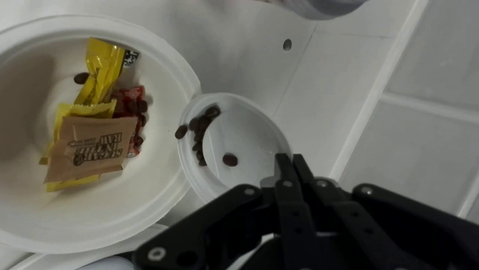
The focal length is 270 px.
To have a horizontal scan of the image reach the white lid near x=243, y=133 only after the tan sugar packet near x=88, y=151, should it begin at the left or right edge?
Answer: Left
Taking min over x of the image's centre point and the tan sugar packet near x=88, y=151, which would be picked, the object or the centre?
Answer: The object
Scanning the photo from its left edge to its right, does the centre come before or after the white bowl near x=75, y=219?
Answer: After
